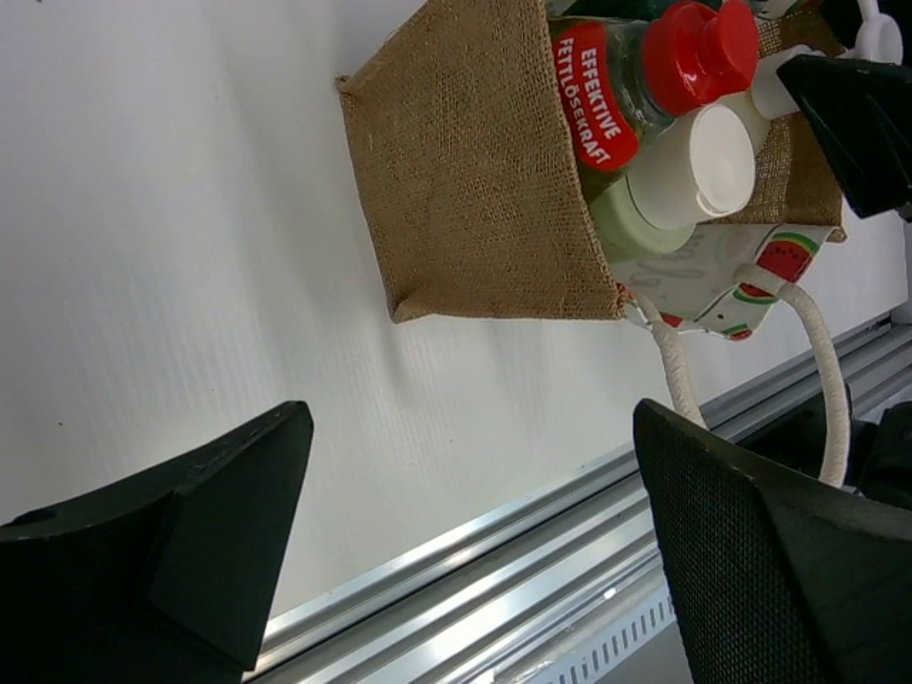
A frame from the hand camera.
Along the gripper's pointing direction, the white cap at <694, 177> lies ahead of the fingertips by 11.5 cm.
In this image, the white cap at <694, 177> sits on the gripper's right.
